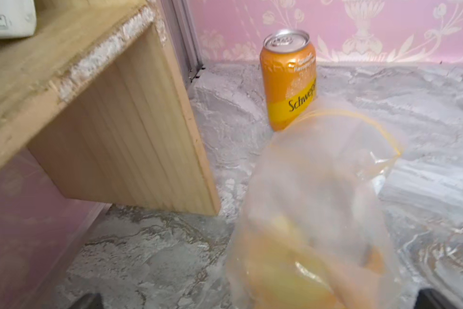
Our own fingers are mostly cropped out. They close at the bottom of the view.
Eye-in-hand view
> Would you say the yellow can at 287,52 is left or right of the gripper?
right
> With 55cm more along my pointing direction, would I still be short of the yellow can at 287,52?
no
